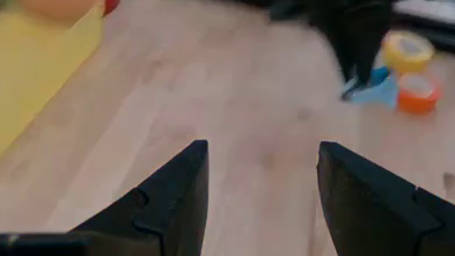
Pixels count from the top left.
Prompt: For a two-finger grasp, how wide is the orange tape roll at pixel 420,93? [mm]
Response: 55

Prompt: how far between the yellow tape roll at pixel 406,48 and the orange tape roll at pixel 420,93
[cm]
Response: 6.8

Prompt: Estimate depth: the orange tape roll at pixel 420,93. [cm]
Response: 48.0

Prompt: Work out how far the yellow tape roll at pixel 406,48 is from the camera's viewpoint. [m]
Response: 0.509

